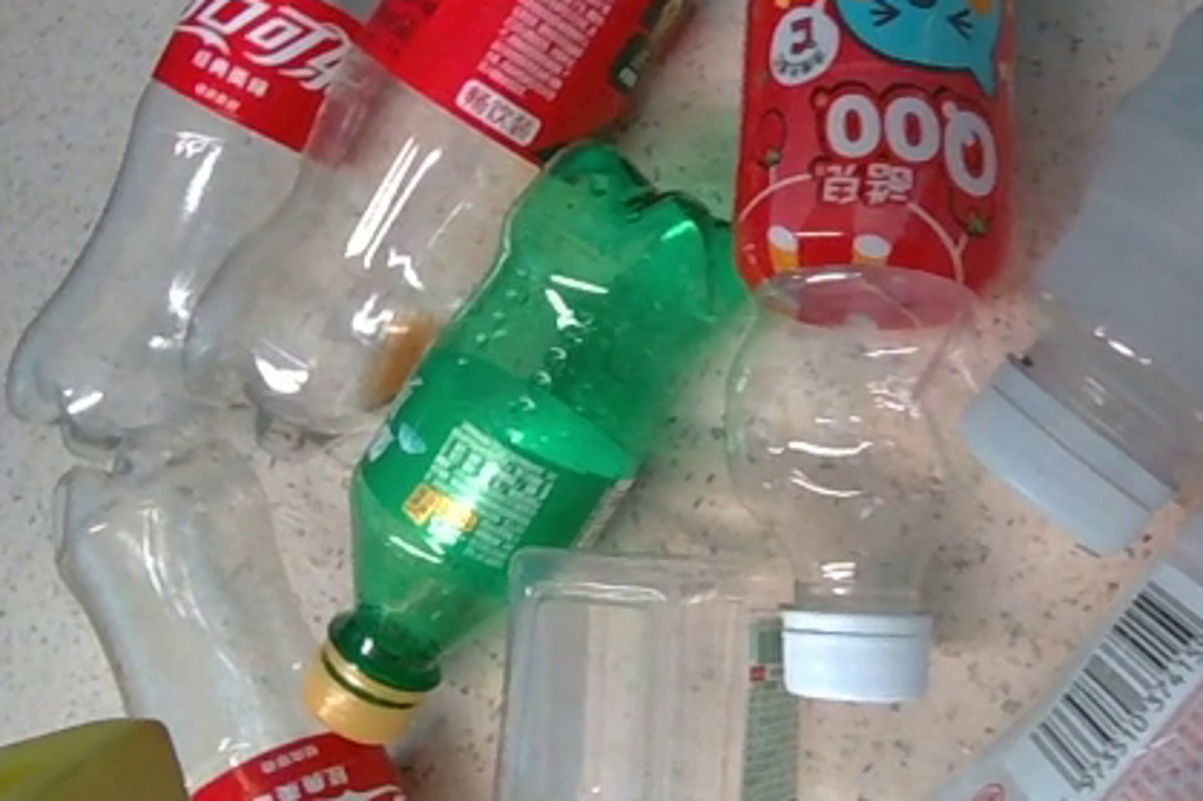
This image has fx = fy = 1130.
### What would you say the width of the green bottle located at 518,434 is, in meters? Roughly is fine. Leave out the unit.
0.06

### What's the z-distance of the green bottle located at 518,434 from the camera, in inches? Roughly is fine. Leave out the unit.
10

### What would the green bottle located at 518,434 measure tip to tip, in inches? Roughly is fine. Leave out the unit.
6

